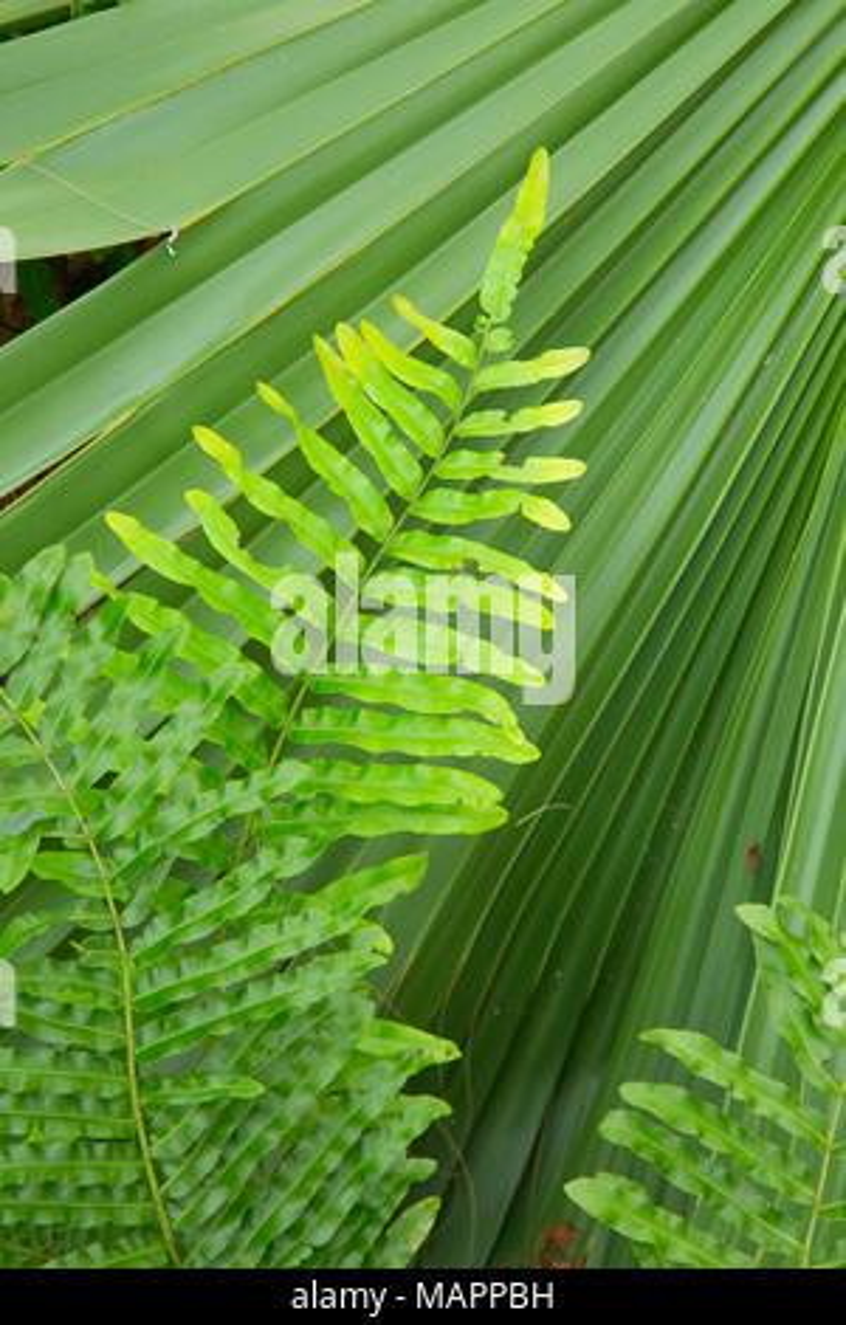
How much more distant from the viewpoint is pixel (139,173) than pixel (1,793)?
(a) 3.1 inches
(b) 6.3 inches
(b)
What's the distance from my viewpoint to the fern stem at (373,570)?
(a) 21.0 inches
(b) 31.5 inches
(b)
Can you tell how far pixel (706,604) is from the camera?
(a) 24.1 inches
(b) 37.9 inches
(c) 59.4 inches
(b)
What is the distance between the camera and pixel (810,824)?
(a) 33.2 inches
(b) 15.2 inches
(c) 72.5 inches
(d) 7.0 inches
(a)
Estimate the true distance between pixel (1,793) and pixel (810,824).
(a) 15.3 inches
(b) 24.3 inches
(c) 38.8 inches
(a)
What's the distance between the fern stem at (373,570) and pixel (139,173)?
(a) 15.6 inches
(b) 8.6 inches
(c) 4.7 inches
(d) 2.6 inches
(b)
